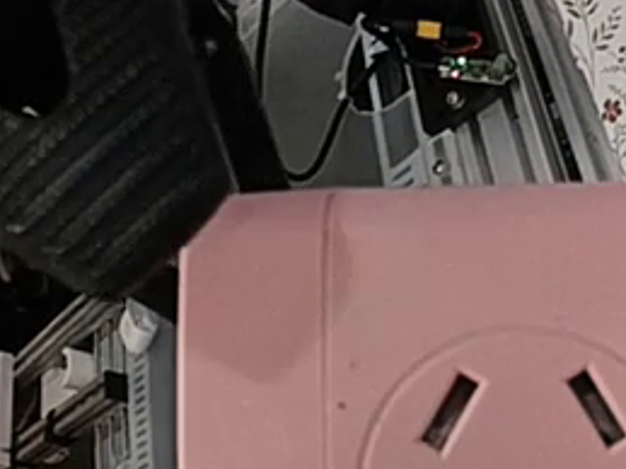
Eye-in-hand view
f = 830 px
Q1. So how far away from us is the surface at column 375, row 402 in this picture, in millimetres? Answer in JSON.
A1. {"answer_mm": 75}

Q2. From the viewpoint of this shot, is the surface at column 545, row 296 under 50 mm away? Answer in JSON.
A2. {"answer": false}

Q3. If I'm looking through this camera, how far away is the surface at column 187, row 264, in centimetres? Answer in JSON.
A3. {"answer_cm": 8.3}

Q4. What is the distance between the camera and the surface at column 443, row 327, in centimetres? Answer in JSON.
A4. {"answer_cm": 7.4}

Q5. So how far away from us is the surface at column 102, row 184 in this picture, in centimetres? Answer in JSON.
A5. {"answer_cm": 6.2}

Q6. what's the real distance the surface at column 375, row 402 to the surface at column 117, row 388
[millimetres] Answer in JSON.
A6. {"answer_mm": 766}

